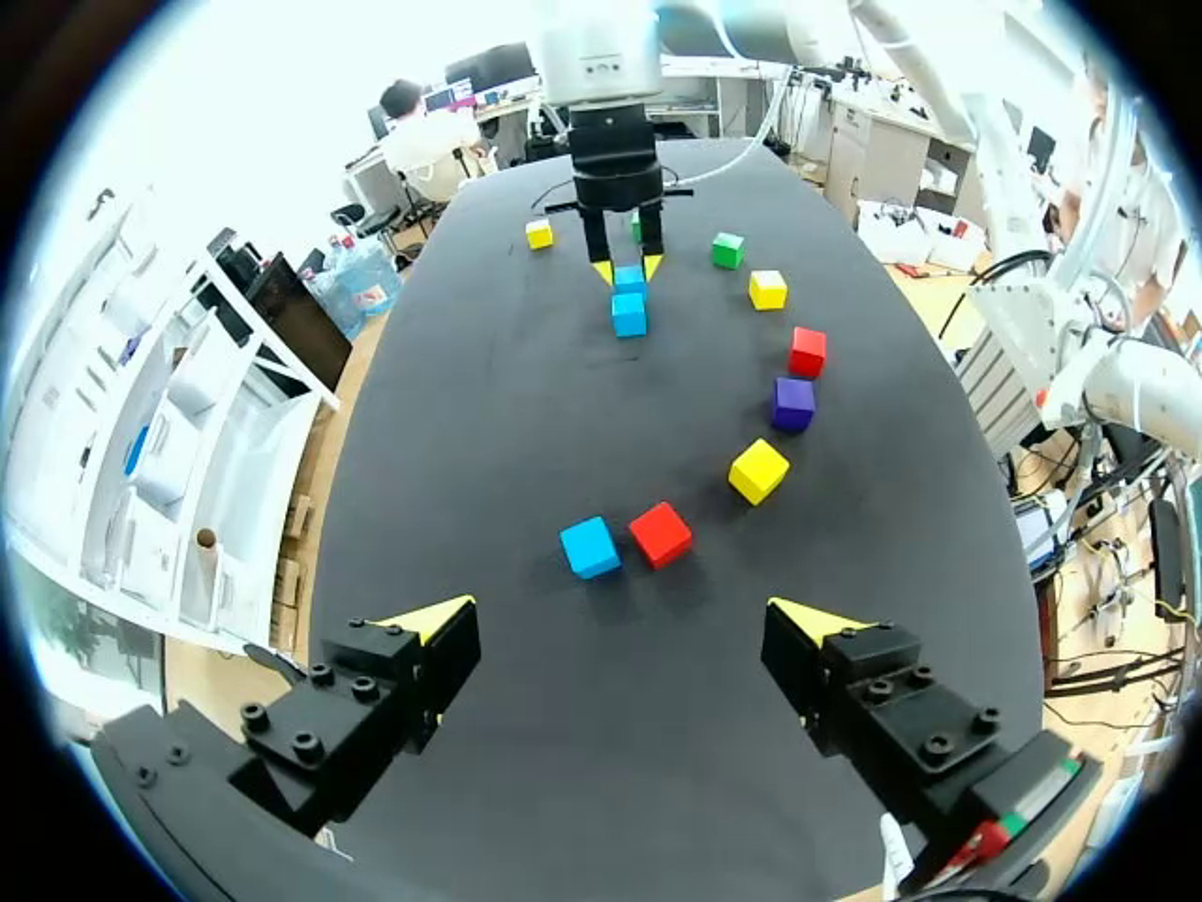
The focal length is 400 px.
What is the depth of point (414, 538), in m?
0.30
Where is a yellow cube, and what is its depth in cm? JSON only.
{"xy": [757, 470], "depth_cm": 26.1}
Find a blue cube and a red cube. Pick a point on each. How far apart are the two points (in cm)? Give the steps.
Blue cube: pixel (590, 549), depth ≈ 25.3 cm
Red cube: pixel (662, 534), depth ≈ 25.1 cm
Offset in the image plane ≈ 4.7 cm
Depth offset = 25.3 - 25.1 = 0.2 cm
Total distance = sqrt(offset in the image plane^2 + depth offset^2) = sqrt(4.7^2 + 0.2^2) = 4.7 cm
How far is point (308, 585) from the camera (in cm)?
109.1
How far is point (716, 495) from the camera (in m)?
0.29
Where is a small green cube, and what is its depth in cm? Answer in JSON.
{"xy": [727, 245], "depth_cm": 38.7}
